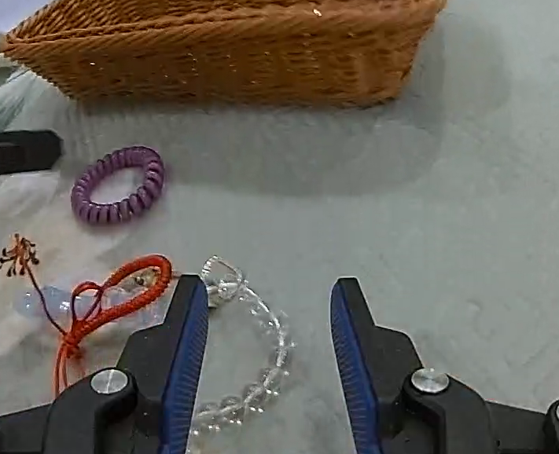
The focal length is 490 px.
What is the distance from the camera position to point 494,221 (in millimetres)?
181

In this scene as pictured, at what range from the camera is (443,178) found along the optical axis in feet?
0.667

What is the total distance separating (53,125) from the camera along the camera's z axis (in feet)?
1.014

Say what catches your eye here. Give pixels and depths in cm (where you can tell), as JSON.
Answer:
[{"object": "basket", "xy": [240, 22], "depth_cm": 20.7}, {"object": "hair tie", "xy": [120, 187]}, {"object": "clear bead bracelet", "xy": [264, 352]}, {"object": "red cord bracelet", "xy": [123, 289]}]

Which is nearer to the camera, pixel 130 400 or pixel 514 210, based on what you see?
pixel 130 400

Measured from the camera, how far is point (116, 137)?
276 millimetres

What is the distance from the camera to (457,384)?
0.081 meters

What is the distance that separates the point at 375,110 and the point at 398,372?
18.7 centimetres

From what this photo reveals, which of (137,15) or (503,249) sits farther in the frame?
(137,15)

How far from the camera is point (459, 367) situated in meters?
0.143

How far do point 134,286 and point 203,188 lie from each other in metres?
0.061

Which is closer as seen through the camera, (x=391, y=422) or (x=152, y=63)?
(x=391, y=422)

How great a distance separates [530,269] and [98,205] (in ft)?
0.638

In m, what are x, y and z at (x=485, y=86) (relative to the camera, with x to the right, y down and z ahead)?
(0.117, -0.077, 0.247)

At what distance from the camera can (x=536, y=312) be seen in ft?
0.490

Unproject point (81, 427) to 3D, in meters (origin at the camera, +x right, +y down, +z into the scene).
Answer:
(-0.031, 0.033, 0.068)

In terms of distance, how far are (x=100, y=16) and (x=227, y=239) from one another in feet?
0.877

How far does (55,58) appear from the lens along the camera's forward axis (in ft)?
0.843
